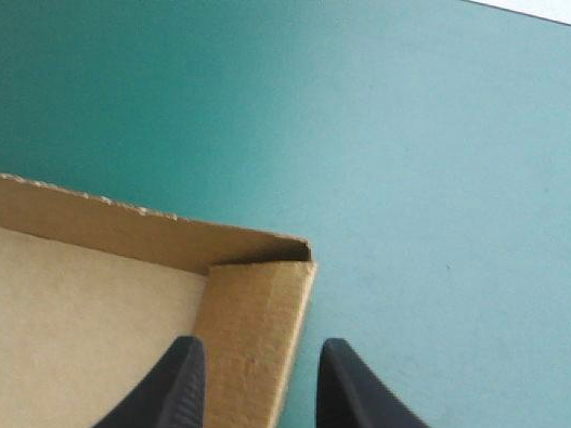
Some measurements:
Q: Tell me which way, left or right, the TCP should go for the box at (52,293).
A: Going by the photo, left.
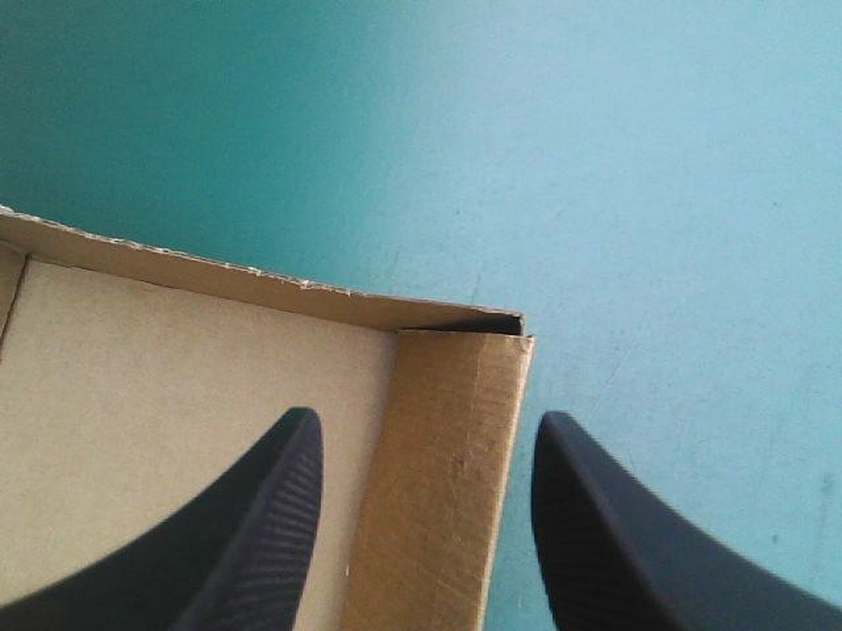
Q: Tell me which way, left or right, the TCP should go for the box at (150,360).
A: Going by the photo, left.
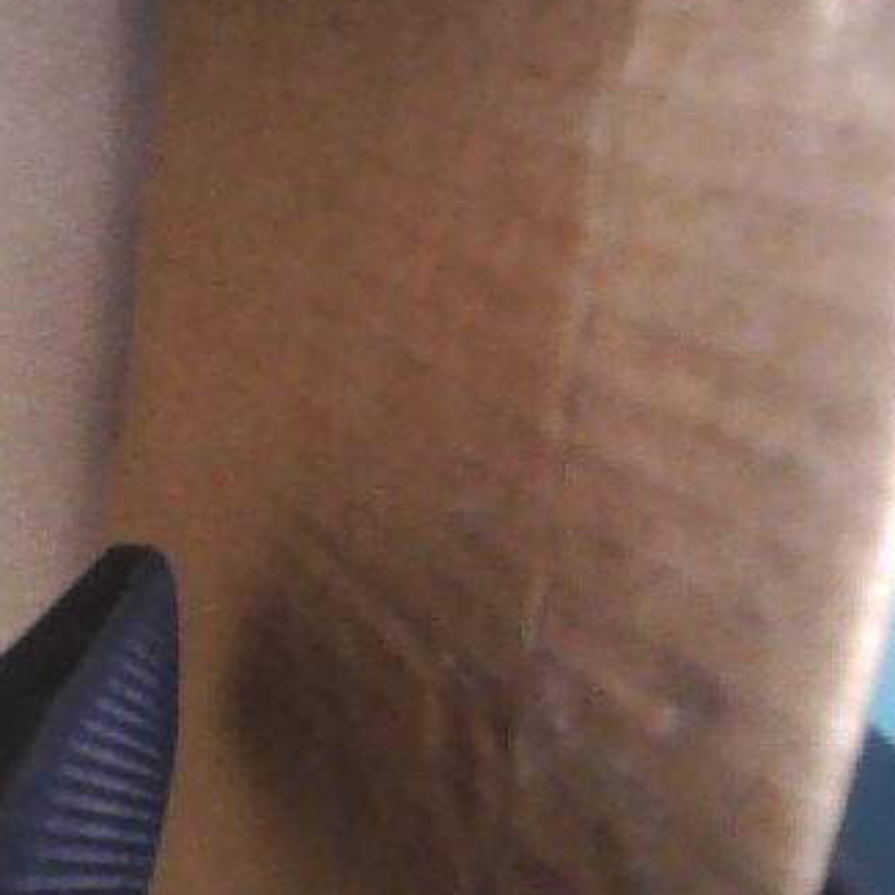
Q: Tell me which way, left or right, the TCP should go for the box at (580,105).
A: Going by the photo, right.
